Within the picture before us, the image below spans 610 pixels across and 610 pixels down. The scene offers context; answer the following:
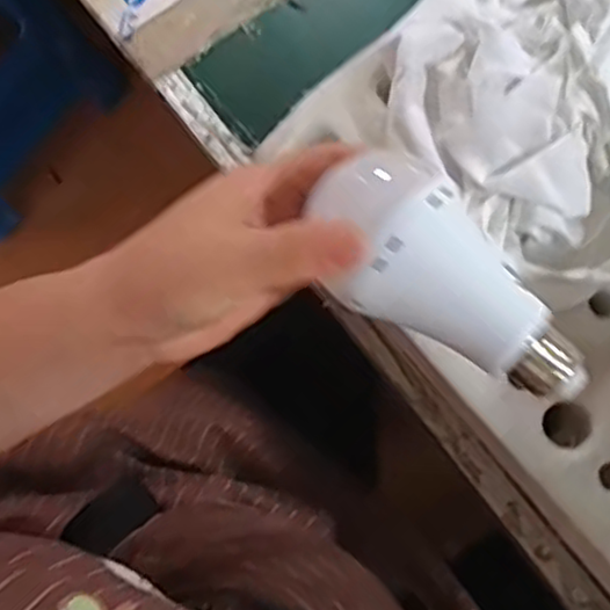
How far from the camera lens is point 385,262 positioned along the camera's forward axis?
293 mm

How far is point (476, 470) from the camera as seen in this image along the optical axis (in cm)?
49.5

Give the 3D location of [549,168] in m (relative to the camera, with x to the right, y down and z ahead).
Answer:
(0.130, -0.073, 0.415)

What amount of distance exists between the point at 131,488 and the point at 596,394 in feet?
0.859

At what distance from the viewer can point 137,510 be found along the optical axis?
0.434 m

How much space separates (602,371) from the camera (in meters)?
0.435

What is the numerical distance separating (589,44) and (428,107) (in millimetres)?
90

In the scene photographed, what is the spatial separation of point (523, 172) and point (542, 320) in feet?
0.471

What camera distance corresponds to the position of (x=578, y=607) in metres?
0.476

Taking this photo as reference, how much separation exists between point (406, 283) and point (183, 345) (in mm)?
106

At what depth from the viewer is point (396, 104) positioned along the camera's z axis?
44.2 cm

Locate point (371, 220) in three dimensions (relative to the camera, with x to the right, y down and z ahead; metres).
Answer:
(0.025, -0.032, 0.291)

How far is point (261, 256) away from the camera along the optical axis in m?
0.301

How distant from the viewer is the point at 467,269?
291 mm

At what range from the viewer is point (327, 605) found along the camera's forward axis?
15.52 inches

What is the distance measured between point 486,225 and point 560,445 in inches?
4.97

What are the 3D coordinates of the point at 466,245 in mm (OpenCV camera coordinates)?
(61, -23, 293)
